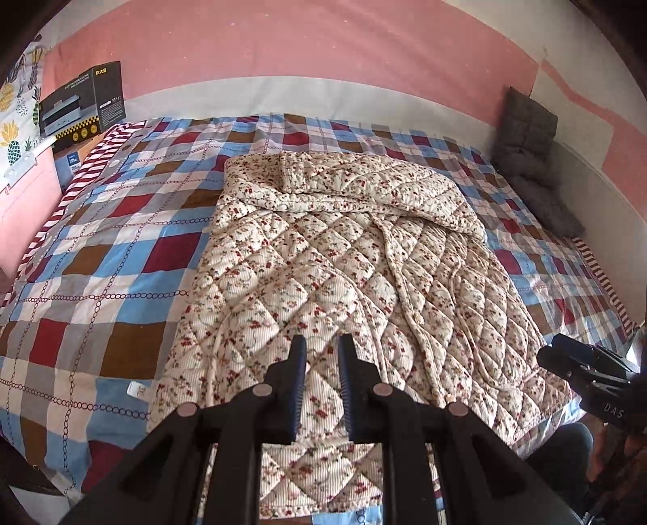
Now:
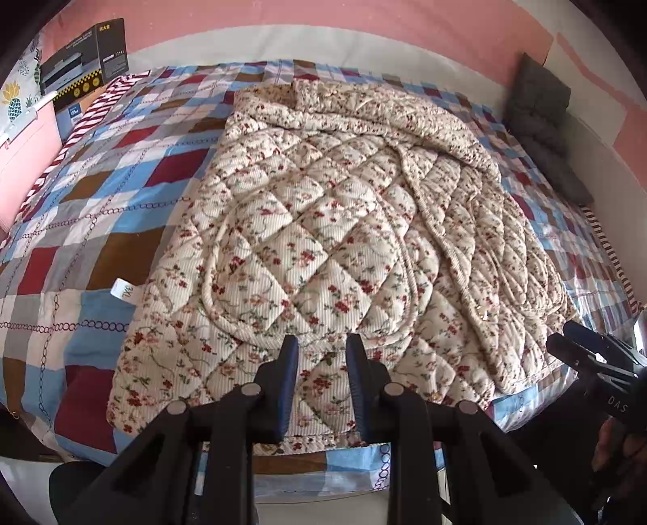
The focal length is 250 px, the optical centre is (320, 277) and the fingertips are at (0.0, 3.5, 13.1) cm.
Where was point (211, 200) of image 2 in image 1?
[206, 306]
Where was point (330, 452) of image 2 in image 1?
[314, 515]
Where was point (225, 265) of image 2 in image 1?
[223, 378]
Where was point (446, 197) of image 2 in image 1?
[428, 279]
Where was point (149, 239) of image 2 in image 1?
[152, 333]
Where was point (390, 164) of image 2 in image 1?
[374, 250]
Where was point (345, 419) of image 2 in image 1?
[325, 495]
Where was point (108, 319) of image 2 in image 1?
[124, 406]
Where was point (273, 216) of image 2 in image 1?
[262, 328]
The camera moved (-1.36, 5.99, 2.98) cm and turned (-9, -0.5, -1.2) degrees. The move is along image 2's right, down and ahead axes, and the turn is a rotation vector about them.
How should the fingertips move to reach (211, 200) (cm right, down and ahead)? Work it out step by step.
Match in image 1: (206, 306)
Lens distortion: too large to triangulate
Estimated depth: about 20.5 cm
Right of the camera: about -9.9 cm
Down from the camera: about -7.1 cm
Offset = (right, down, depth) - fingertips = (-9.9, -7.1, 20.5) - (0.0, 3.5, 13.1) = (-9.9, -10.6, 7.4) cm
Would the fingertips close on that exact spot? no
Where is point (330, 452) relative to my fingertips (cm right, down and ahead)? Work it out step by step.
Match in image 1: (314, 515)
Lens distortion: too large to triangulate
Estimated depth: about 13.6 cm
Right of the camera: about 0.7 cm
Down from the camera: about 11.6 cm
Offset = (right, down, depth) - fingertips = (0.7, 11.6, 13.6) - (0.0, 3.5, 13.1) = (0.7, 8.1, 0.5) cm
Would the fingertips close on that exact spot? no
